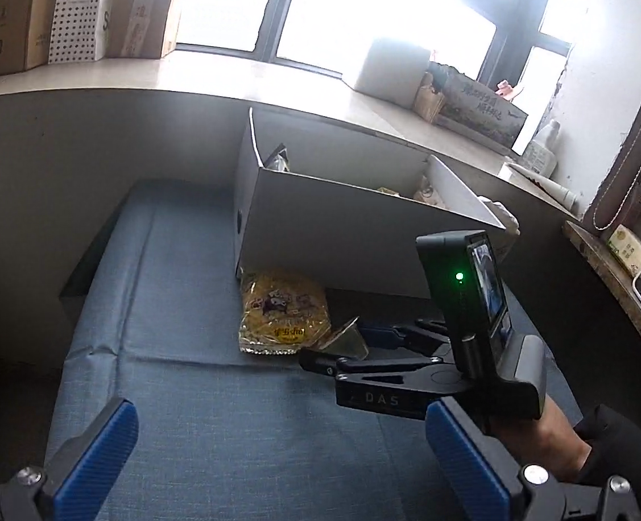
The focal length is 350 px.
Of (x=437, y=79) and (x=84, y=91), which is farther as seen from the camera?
(x=437, y=79)

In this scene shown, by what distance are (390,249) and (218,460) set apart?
252mm

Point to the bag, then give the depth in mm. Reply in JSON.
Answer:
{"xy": [282, 313], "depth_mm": 294}

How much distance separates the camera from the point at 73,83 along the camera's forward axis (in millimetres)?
355

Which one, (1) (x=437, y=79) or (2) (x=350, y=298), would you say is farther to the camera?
(1) (x=437, y=79)

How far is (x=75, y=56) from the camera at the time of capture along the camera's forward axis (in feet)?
1.571

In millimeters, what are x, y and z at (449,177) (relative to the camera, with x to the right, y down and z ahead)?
(187, -123, 476)

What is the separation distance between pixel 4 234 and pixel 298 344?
0.547 m

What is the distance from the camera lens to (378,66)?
29.82 inches

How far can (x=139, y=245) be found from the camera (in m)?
0.330

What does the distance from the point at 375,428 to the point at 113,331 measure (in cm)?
22.7

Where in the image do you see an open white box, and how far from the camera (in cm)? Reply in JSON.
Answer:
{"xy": [348, 213], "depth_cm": 31.4}

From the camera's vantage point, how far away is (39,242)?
1.468 feet

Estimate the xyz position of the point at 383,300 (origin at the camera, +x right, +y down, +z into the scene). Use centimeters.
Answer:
(7.0, 4.3, 38.6)

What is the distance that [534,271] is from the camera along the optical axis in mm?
752

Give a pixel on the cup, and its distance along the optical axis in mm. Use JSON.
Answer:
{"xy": [348, 341], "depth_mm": 280}

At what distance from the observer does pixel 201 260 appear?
13.48 inches

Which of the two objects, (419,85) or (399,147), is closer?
(399,147)

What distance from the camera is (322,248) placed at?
1.095ft

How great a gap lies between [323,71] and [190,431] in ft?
3.192
